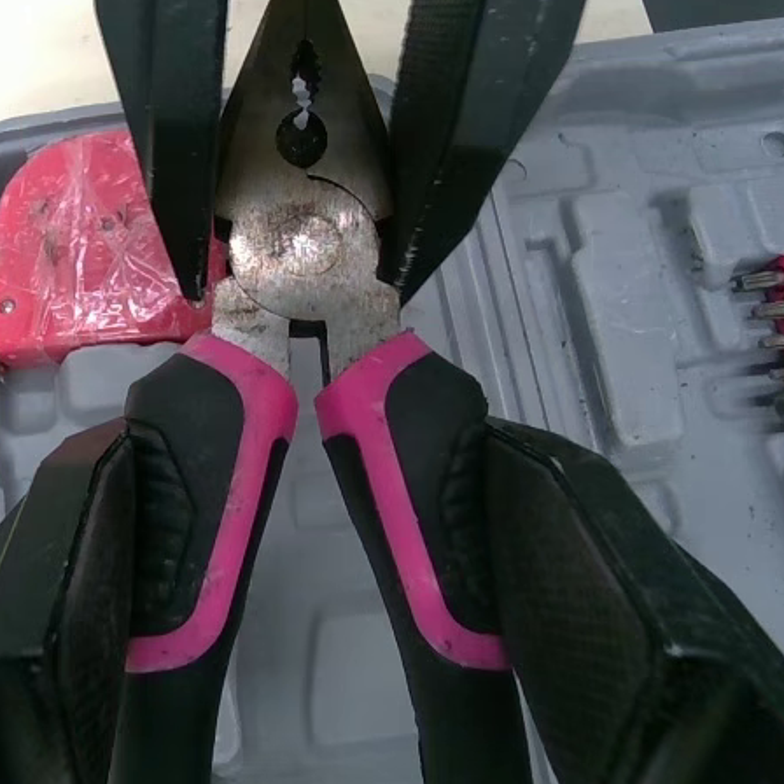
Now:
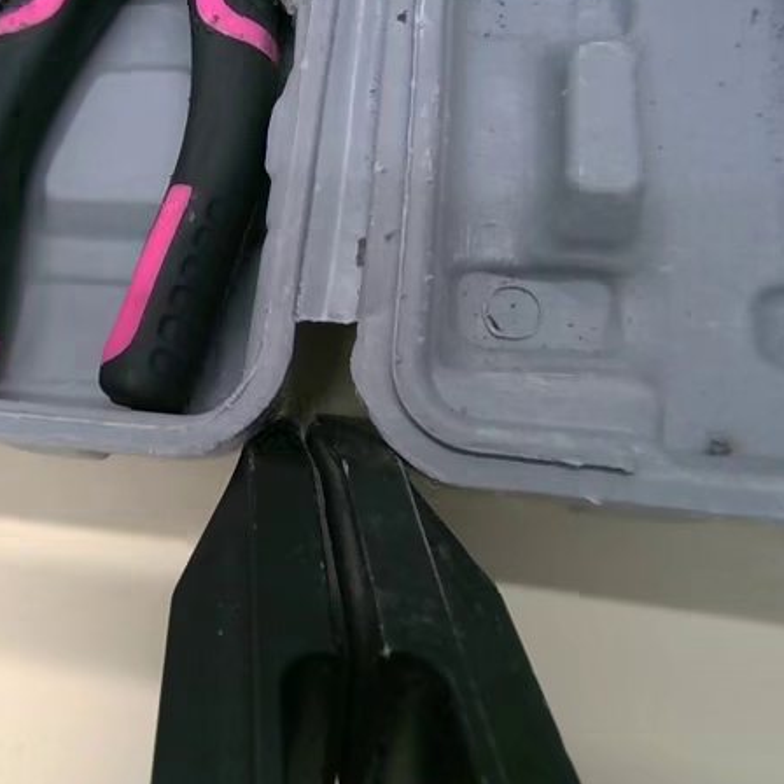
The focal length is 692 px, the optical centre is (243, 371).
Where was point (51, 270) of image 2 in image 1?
out of view
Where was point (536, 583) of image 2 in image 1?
out of view
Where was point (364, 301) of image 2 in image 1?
out of view
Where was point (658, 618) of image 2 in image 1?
out of view
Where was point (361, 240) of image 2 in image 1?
out of view
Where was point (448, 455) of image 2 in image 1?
out of view
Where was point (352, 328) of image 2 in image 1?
out of view
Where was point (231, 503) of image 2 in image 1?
on the gripper
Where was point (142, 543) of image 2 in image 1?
out of view
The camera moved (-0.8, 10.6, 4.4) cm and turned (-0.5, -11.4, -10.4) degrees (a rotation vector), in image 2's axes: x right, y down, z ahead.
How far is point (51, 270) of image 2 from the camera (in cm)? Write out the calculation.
Same point in image 1: out of view, so can't triangulate
Depth ~ 11.3 cm
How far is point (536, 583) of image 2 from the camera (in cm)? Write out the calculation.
Same point in image 1: out of view, so can't triangulate
Depth ~ 8.6 cm
